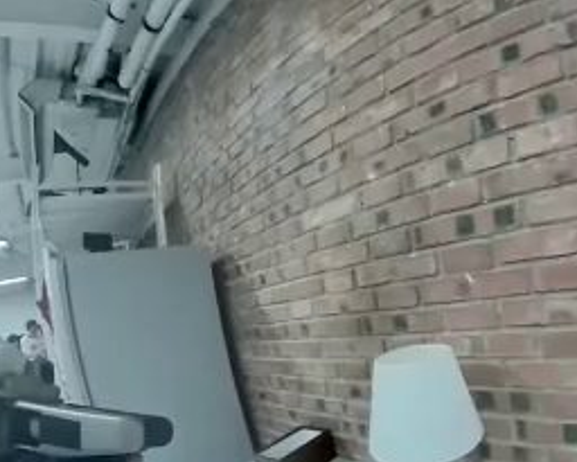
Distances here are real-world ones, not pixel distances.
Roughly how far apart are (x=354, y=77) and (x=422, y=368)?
27.22 inches

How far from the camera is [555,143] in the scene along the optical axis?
1.432 ft

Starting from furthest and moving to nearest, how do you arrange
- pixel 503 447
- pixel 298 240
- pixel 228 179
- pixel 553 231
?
1. pixel 228 179
2. pixel 298 240
3. pixel 503 447
4. pixel 553 231

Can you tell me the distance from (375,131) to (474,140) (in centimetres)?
25.3

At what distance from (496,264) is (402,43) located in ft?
1.744

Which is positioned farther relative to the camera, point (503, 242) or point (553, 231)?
point (503, 242)

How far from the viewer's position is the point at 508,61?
0.513 meters

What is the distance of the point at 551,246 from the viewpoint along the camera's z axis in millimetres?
433

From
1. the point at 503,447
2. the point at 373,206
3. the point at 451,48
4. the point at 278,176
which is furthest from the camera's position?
the point at 278,176

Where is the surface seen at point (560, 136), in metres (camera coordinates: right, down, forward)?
(0.405, -0.180, 0.431)

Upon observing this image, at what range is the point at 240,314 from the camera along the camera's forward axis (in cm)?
133.6

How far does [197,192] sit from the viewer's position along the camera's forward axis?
165.8 centimetres

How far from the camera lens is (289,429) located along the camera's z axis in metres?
1.109

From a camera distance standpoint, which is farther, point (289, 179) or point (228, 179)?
point (228, 179)

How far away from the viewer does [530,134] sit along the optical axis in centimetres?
47.4

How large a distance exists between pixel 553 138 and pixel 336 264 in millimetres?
576

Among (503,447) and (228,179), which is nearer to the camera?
(503,447)

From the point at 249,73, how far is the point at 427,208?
0.923m

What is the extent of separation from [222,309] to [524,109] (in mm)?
1305

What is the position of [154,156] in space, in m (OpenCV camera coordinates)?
(-0.847, -0.469, 2.328)

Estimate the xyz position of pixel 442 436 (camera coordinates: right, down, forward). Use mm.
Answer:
(216, 316, 425)

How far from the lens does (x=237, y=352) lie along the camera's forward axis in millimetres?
1379

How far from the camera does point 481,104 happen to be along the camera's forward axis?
0.555 m
